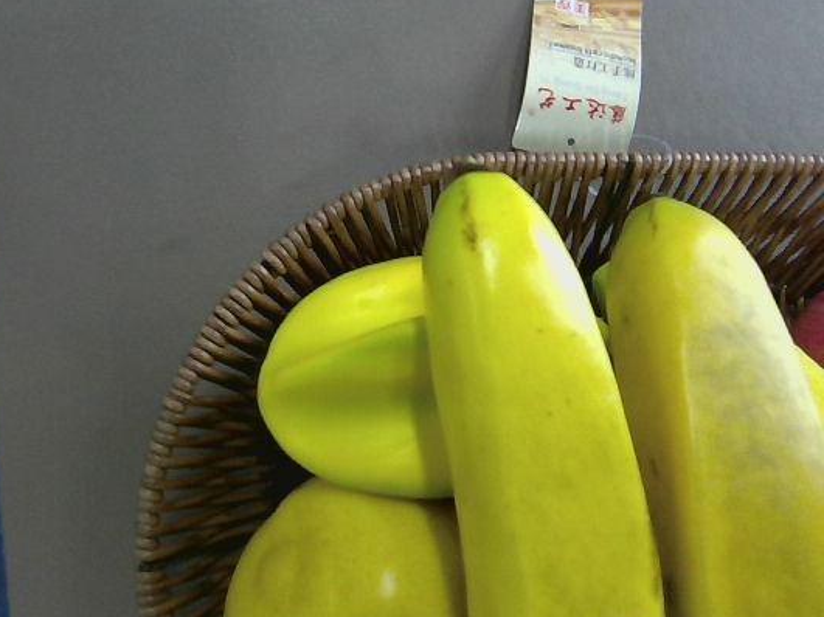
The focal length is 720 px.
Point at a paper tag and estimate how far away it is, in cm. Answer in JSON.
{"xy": [584, 62], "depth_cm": 26.5}
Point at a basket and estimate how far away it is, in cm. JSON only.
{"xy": [219, 473], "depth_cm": 22.1}
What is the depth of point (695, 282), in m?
0.180
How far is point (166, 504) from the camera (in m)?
0.206
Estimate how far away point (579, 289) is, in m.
0.161
